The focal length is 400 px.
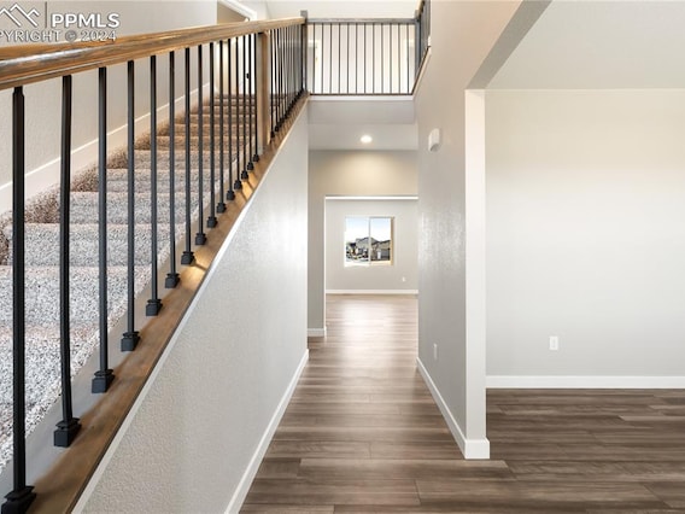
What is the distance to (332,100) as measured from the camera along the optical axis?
455 centimetres

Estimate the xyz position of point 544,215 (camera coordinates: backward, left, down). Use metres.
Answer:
(-3.52, -1.82, -0.38)

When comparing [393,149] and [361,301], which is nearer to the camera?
[393,149]

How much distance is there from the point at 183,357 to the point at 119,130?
2.48 m

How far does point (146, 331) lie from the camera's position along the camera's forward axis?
114 cm

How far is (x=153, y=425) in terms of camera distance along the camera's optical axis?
1.11 meters

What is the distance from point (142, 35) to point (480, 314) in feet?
6.89

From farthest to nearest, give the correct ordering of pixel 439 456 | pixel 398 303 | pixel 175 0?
pixel 398 303 > pixel 175 0 > pixel 439 456

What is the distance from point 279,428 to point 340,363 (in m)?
1.60

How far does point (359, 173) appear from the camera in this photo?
5.80m

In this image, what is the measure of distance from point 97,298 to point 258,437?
4.04 feet

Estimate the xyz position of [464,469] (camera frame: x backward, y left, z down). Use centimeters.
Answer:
(-220, -69, 119)

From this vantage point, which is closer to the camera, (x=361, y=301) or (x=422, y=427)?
(x=422, y=427)

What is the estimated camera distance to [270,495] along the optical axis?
1.98 m

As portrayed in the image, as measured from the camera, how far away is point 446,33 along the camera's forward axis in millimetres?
2825

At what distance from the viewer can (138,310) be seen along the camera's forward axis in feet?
4.05

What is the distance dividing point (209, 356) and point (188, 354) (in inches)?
7.3

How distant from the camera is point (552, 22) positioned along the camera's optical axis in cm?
224

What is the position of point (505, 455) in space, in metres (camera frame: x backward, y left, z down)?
(-2.36, -0.98, 1.19)

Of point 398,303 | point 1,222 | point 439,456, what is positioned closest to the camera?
point 1,222

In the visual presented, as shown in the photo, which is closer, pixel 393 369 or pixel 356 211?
pixel 393 369

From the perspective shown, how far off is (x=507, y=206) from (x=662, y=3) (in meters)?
1.76

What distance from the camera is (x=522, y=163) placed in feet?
11.6
